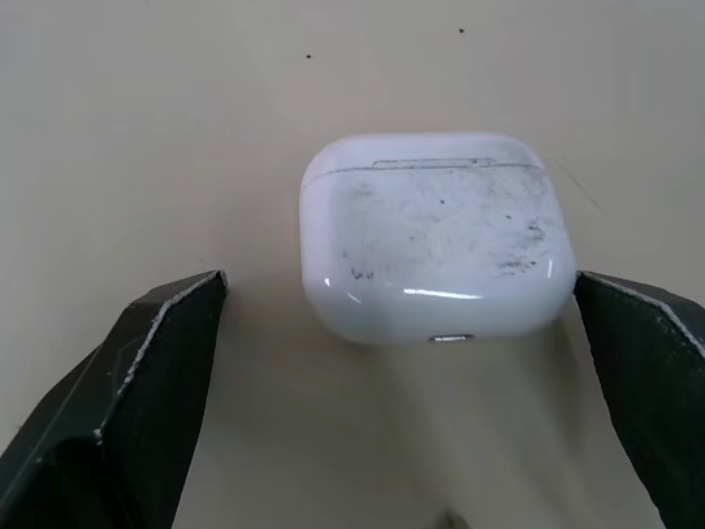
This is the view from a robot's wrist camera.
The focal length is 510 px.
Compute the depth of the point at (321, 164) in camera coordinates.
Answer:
About 0.10 m
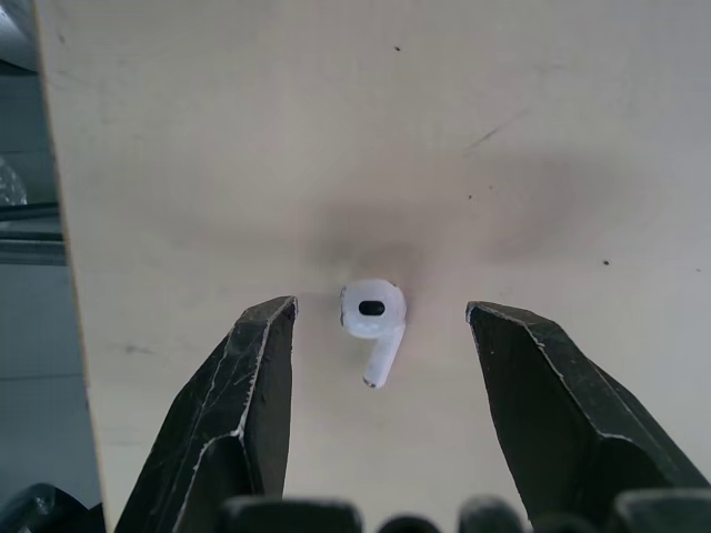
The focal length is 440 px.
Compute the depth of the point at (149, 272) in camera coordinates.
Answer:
About 0.11 m
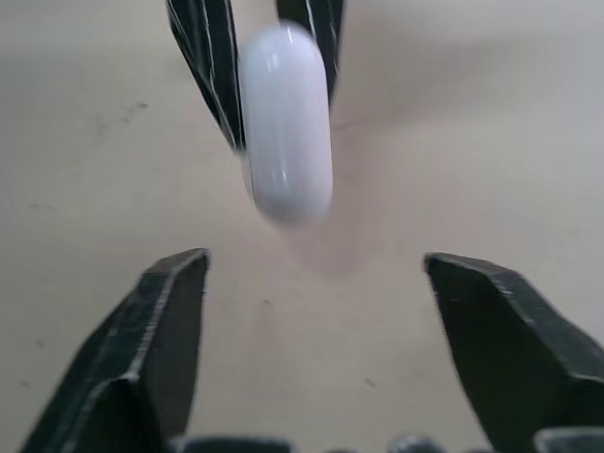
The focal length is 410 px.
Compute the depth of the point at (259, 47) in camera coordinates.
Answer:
About 0.10 m
